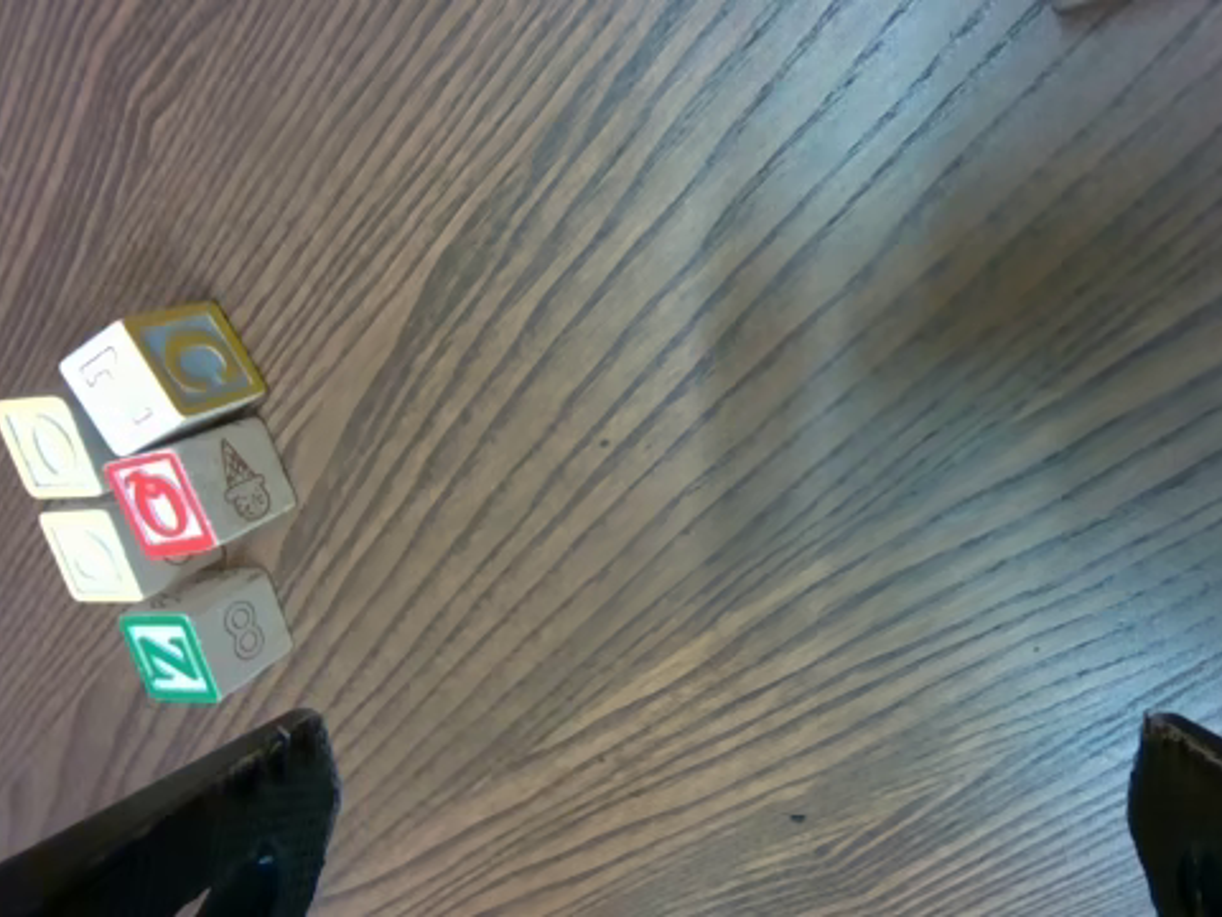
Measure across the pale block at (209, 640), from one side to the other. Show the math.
Actual span ~ 3.9 cm
Edges: (186, 582), (231, 693)
Apparent span = sqrt((231 - 186)**2 + (693 - 582)**2) = 120 px
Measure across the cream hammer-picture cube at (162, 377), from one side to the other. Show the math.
Actual span ~ 3.1 cm
Edges: (136, 316), (184, 428)
Apparent span = sqrt((184 - 136)**2 + (428 - 316)**2) = 122 px
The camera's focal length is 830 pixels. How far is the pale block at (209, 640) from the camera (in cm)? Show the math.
Depth = focal length * actual span / apparent span = 830 * 3.9 / 120 = 27.0 cm
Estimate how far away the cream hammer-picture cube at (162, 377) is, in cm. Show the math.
Depth = focal length * actual span / apparent span = 830 * 3.1 / 122 = 21.1 cm
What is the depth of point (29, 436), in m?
0.231
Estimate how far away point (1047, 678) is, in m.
0.200
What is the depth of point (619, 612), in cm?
23.0
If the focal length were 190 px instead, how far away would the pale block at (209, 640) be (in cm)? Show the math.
Depth = focal length * actual span / apparent span = 190 * 3.9 / 120 = 6.2 cm
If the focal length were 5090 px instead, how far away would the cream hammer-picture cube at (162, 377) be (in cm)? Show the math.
Depth = focal length * actual span / apparent span = 5090 * 3.1 / 122 = 129.3 cm
